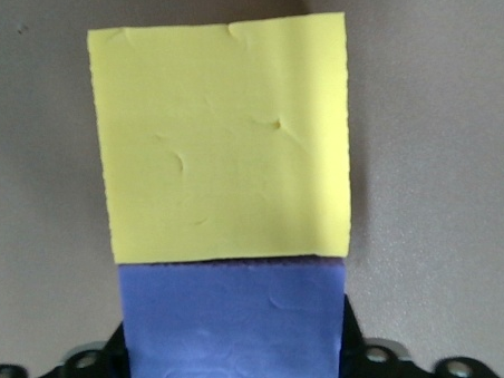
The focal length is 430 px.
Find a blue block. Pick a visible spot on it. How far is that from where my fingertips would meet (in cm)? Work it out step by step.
Where the fingertips would meet: pixel (243, 312), depth: about 16.4 cm
Blue block: pixel (232, 340), depth: about 11.0 cm
Ahead = object depth - fingertip depth = 11.0 - 16.4 = -5.4 cm
Right of the fingertips: about 0.1 cm
Down from the fingertips: about -1.2 cm
Total distance = sqrt(ahead^2 + right^2 + down^2) = sqrt((-5.4)^2 + 0.1^2 + (-1.2)^2) = 5.5 cm
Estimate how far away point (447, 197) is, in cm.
16.2
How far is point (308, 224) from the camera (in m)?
0.105
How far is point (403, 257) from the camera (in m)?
0.167
